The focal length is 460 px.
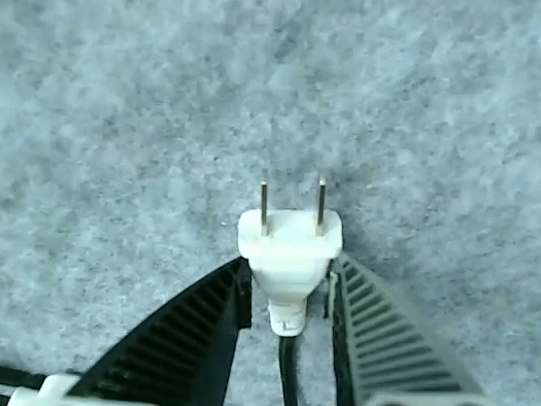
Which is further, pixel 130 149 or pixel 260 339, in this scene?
pixel 260 339

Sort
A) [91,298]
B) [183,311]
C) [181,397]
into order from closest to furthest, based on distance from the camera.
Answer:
[181,397] → [183,311] → [91,298]

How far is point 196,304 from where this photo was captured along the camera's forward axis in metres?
0.109

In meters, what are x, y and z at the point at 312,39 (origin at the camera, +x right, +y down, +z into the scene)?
(0.009, -0.033, 0.095)

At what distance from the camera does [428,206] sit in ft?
0.375

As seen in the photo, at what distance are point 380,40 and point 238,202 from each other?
0.050 m

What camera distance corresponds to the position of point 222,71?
0.100 meters

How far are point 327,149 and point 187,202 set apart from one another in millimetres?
38

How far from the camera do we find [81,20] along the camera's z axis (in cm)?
9.7

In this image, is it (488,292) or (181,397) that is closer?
(181,397)

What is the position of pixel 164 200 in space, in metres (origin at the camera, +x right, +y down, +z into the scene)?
(-0.027, -0.001, 0.118)

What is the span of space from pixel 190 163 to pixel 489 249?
0.261 feet

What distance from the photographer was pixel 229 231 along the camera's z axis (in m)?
0.122

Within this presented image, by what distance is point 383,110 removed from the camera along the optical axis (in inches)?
4.02

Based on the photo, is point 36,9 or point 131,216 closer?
point 36,9

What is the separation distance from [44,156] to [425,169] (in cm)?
9.1

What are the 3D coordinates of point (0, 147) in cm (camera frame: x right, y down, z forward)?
(-6.5, -1.3, 11.3)

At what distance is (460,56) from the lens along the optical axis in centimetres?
9.5

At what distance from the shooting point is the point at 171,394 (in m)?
0.085

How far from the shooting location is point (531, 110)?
10.0 cm

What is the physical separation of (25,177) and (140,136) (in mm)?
33

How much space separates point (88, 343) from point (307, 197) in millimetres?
90

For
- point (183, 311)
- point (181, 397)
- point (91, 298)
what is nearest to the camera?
point (181, 397)
